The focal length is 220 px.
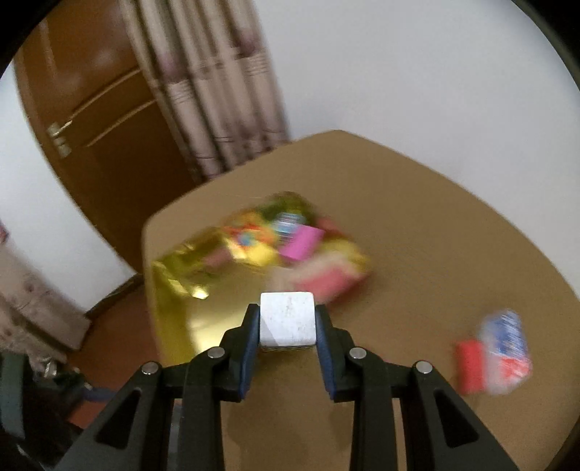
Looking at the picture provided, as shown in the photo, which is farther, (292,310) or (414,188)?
(414,188)

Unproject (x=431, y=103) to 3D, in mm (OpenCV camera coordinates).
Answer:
(303, -322, 313)

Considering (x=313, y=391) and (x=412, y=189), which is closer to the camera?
(x=313, y=391)

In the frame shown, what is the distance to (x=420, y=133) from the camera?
0.388 m

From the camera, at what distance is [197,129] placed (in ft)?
2.280

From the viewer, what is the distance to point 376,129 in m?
0.491

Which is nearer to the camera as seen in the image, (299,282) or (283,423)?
(283,423)

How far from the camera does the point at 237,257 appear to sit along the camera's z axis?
0.955 feet

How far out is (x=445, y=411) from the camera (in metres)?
0.047

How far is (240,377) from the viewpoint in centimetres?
7.1

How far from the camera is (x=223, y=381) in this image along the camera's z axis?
68 millimetres

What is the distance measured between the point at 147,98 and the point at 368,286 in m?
0.877

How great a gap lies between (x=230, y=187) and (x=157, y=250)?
0.674 feet

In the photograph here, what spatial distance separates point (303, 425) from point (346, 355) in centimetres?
16.9

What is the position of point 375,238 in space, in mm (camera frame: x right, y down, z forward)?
(112, -21, 269)

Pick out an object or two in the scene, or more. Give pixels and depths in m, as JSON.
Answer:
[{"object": "white cube", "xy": [286, 319], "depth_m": 0.112}]

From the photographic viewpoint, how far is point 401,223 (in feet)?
0.892

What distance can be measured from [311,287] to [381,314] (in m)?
0.086
